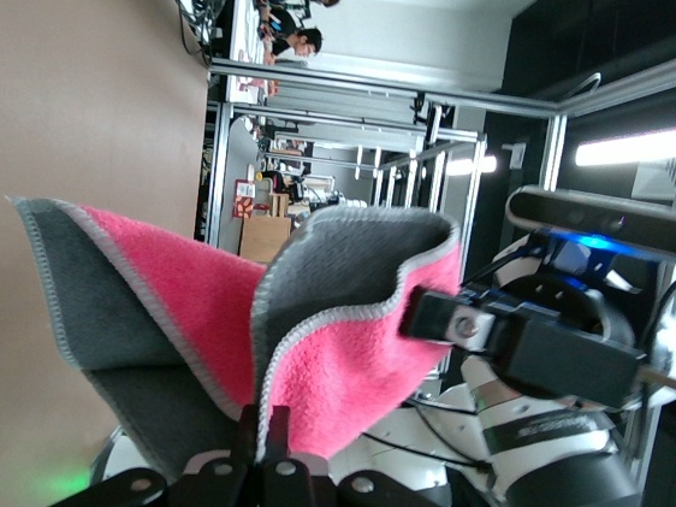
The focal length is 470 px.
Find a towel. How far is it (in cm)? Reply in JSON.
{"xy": [185, 334], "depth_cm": 18.6}
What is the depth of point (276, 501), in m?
0.101
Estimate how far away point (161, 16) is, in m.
0.981
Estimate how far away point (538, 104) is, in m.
1.454
